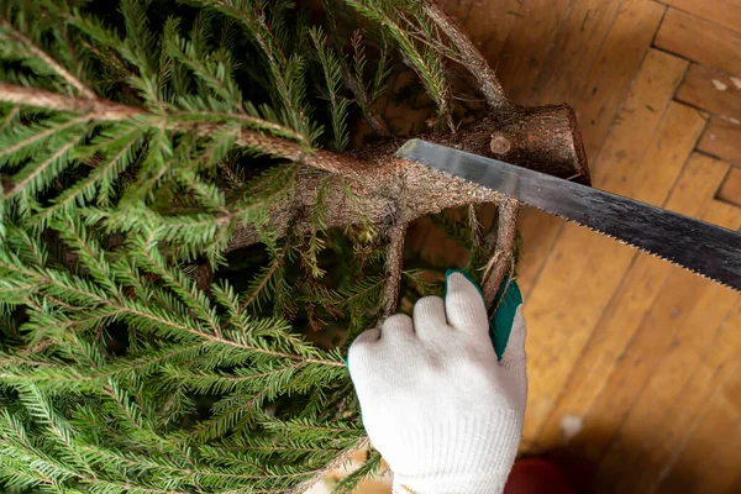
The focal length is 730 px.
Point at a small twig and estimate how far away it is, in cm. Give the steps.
Pixel: (502, 248)
Opposite edges: (488, 306), (513, 199)
Apparent size = sqrt((513 - 488)^2 + (306 - 199)^2) = 110 px
Real size: about 8.6 cm
Distance = focal length * real size / apparent size = 730 * 8.6 / 110 = 57.1 cm
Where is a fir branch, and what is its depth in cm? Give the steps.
Pixel: (332, 88)
Opposite edges: (320, 29), (345, 147)
Apparent size = sqrt((345 - 320)^2 + (147 - 29)^2) = 121 px
Real size: about 8.8 cm
Distance = focal length * real size / apparent size = 730 * 8.8 / 121 = 53.1 cm
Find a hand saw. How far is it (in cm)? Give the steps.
Pixel: (597, 211)
Opposite edges: (404, 145), (740, 261)
Apparent size = sqrt((740 - 404)^2 + (261 - 145)^2) = 355 px
Real size: about 24.6 cm
Distance = focal length * real size / apparent size = 730 * 24.6 / 355 = 50.6 cm
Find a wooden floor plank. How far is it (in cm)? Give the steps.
Pixel: (588, 247)
Opposite edges: (525, 436), (666, 54)
Apparent size = sqrt((666 - 525)^2 + (436 - 54)^2) = 407 px
Real size: about 42.6 cm
Distance = focal length * real size / apparent size = 730 * 42.6 / 407 = 76.4 cm
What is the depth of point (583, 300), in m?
0.771
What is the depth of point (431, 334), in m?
0.539
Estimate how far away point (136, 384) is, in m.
0.498
